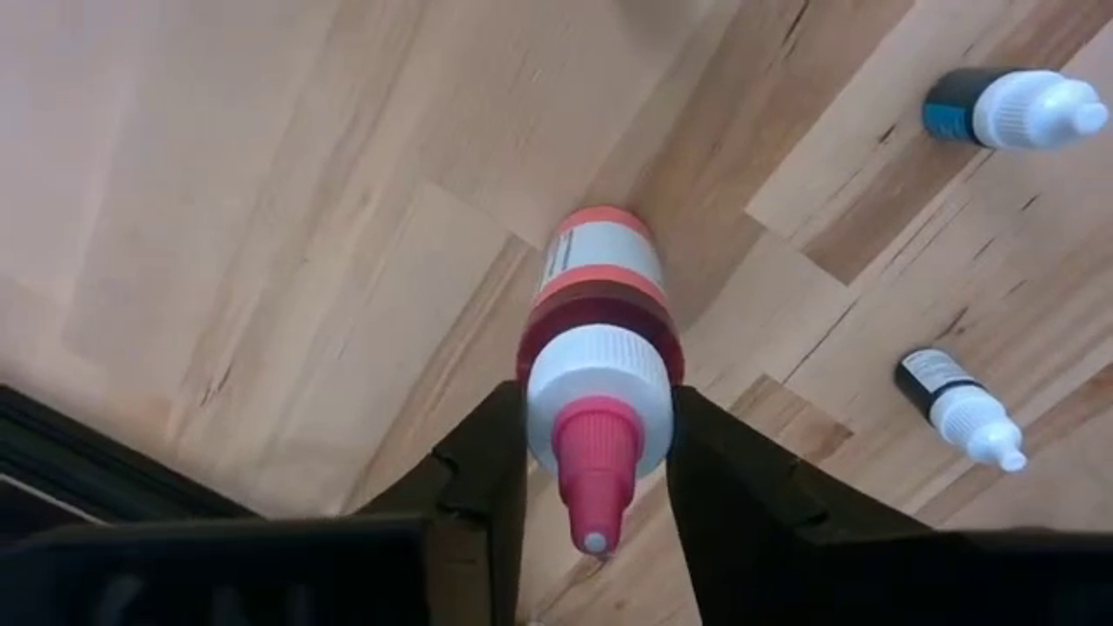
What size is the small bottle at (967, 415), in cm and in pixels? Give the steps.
Physical size ≈ 4.6 cm
Edges: (906, 355), (1020, 468)
Size in the image = √((1020 − 906)² + (468 − 355)²) = 161 px
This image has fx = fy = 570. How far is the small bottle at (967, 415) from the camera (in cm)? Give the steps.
Distance from the camera = focal length × physical size / size in the image = 570 × 4.6 / 161 = 16.3 cm
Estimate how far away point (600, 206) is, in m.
0.171
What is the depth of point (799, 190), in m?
0.166
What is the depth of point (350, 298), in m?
0.190
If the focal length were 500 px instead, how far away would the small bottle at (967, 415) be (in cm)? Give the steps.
Distance from the camera = focal length × physical size / size in the image = 500 × 4.6 / 161 = 14.3 cm
